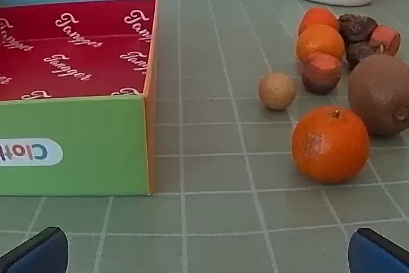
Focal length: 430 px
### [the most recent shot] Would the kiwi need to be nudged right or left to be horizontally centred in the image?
Left.

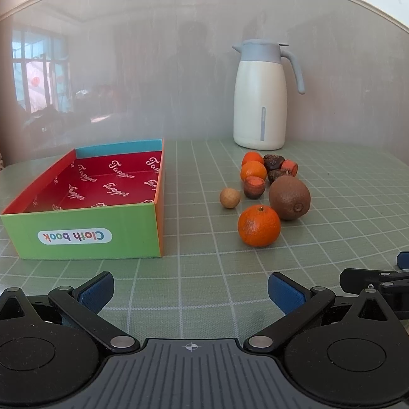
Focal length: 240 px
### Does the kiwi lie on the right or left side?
Right.

